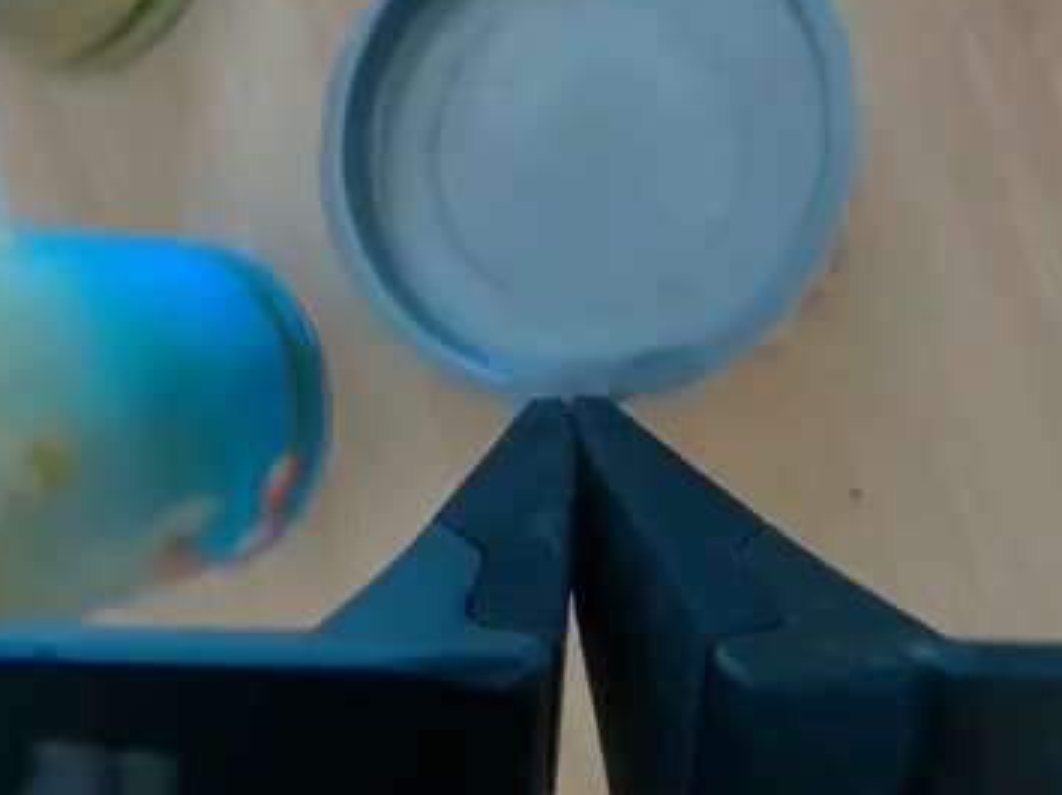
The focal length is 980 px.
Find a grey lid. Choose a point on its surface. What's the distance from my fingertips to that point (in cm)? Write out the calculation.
Where the fingertips would meet: at (564, 441), depth ~ 11.0 cm
Grey lid: at (589, 115), depth ~ 12.0 cm
Forward = object depth - fingertip depth = 12.0 - 11.0 = 1.0 cm
Right of the fingertips ~ 0.4 cm
Down from the fingertips ~ -3.8 cm
Distance = sqrt(forward**2 + right**2 + down**2) = sqrt(1.0**2 + 0.4**2 + (-3.8)**2) = 3.9 cm
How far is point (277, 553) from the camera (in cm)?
19.3
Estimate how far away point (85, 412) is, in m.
0.133
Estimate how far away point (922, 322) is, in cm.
28.7
